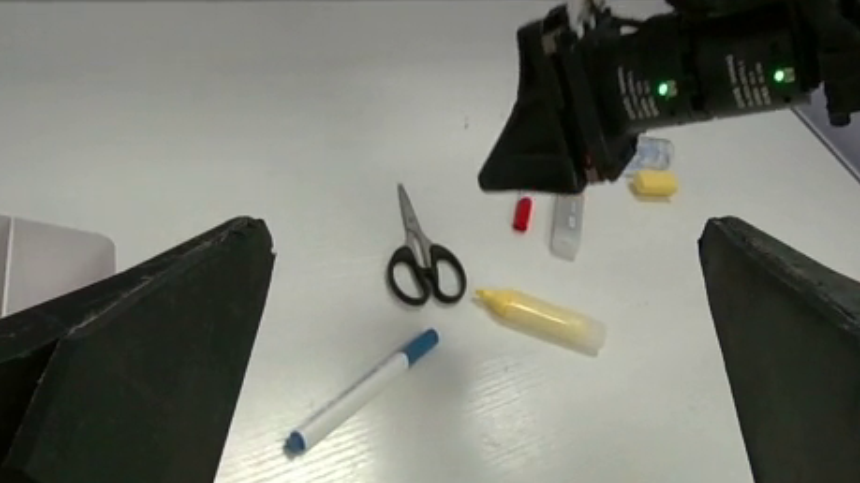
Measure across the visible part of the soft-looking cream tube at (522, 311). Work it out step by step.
True size ≈ 10.1 cm
Endpoints: (477, 296), (604, 340)
Apparent size = sqrt((604 - 477)^2 + (340 - 296)^2) = 134 px
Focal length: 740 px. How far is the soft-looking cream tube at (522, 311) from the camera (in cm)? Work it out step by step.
Depth = focal length * true size / apparent size = 740 * 10.1 / 134 = 55.8 cm
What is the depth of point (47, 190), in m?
0.483
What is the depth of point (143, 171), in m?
0.519
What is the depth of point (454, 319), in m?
0.523
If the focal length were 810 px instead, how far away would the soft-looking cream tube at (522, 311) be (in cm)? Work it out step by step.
Depth = focal length * true size / apparent size = 810 * 10.1 / 134 = 61.1 cm
